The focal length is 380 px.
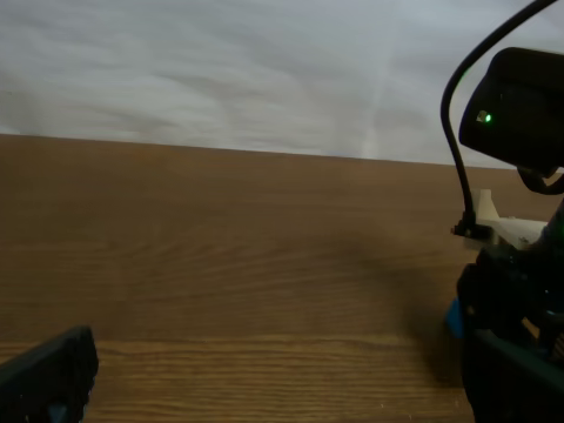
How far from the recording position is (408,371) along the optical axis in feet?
1.012

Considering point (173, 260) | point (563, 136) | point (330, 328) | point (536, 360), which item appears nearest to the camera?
point (536, 360)

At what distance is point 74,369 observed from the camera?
0.090m

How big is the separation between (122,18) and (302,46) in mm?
252

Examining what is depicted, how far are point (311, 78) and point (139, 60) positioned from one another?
0.256 metres

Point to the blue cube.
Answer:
(454, 316)

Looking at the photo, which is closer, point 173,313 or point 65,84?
point 173,313

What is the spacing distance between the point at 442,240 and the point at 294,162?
0.256 metres

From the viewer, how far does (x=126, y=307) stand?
32.4cm

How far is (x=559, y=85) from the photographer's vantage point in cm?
19.6

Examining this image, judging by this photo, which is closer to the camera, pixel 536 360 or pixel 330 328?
pixel 536 360

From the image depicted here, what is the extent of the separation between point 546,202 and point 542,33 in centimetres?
26.6

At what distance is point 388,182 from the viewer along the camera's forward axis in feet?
1.992

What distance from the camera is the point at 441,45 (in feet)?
1.928

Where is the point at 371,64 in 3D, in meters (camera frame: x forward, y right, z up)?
(0.590, 0.139, 0.228)

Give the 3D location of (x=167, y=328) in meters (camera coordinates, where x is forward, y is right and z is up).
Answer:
(0.311, -0.094, -0.096)

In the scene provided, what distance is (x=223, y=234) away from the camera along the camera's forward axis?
0.432 m

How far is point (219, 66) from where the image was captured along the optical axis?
22.09 inches
